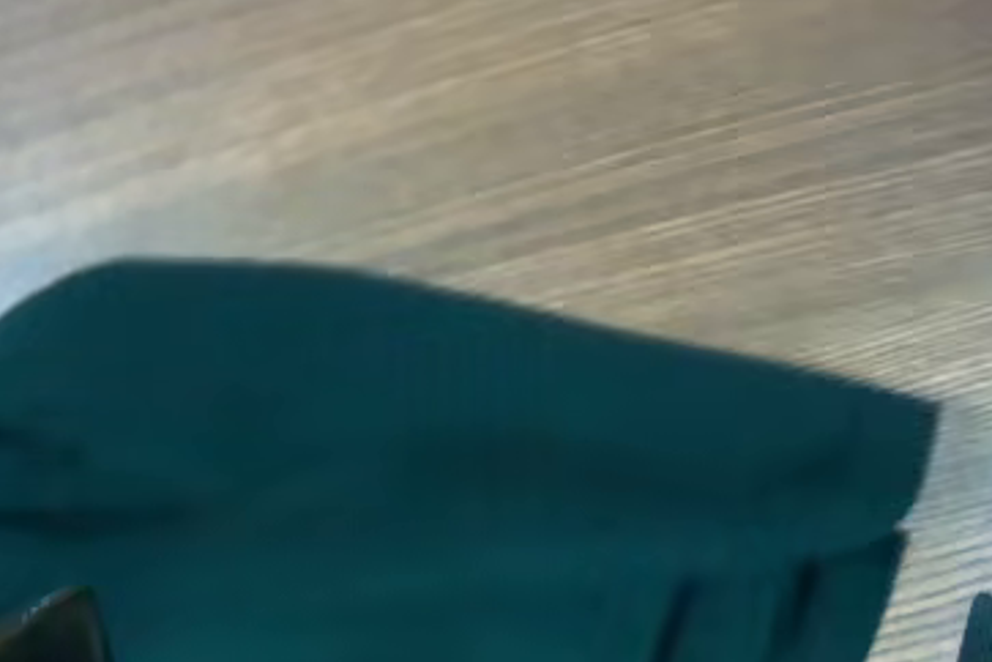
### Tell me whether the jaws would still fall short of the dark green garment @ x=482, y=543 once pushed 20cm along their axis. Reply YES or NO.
NO

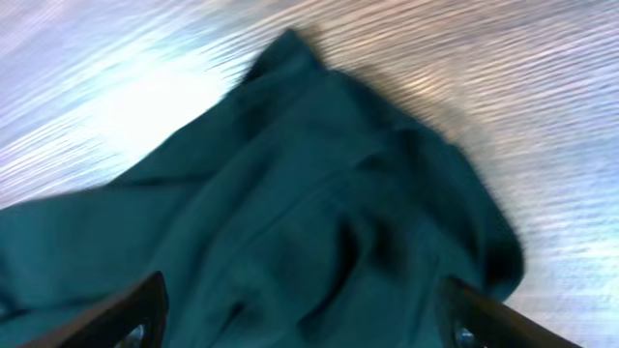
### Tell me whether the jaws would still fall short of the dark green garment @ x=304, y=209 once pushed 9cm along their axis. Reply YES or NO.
NO

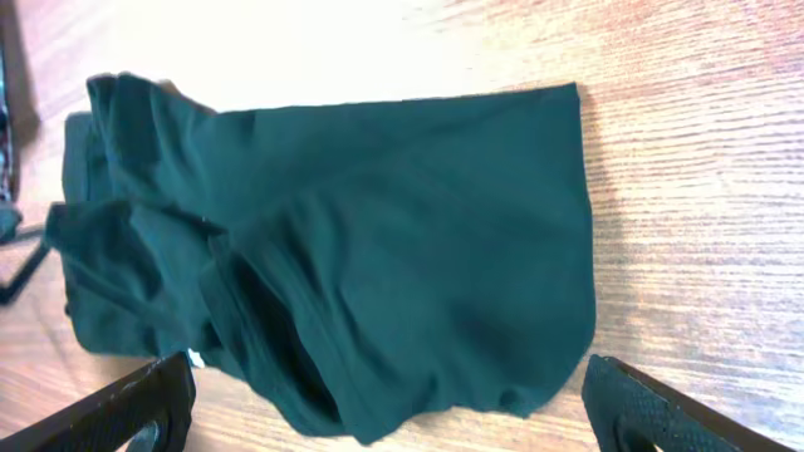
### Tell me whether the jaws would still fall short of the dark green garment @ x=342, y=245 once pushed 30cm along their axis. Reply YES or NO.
NO

